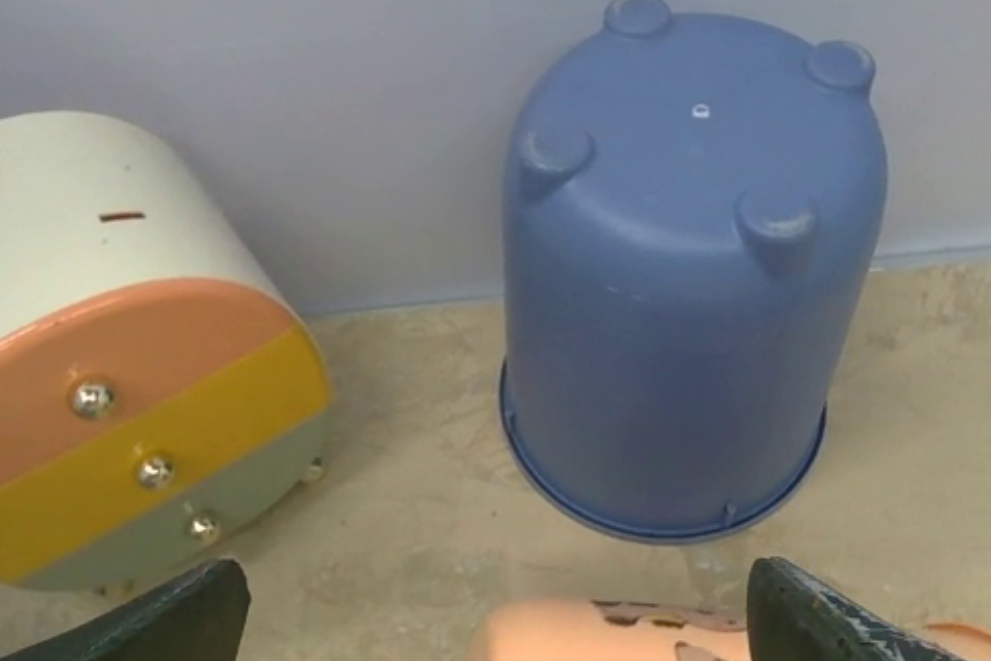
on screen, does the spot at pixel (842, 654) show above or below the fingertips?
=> Below.
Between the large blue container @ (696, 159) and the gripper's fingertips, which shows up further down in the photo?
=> The gripper's fingertips.
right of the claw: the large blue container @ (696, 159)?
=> Yep.
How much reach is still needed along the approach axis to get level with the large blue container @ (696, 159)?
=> Roughly 0.299 metres.
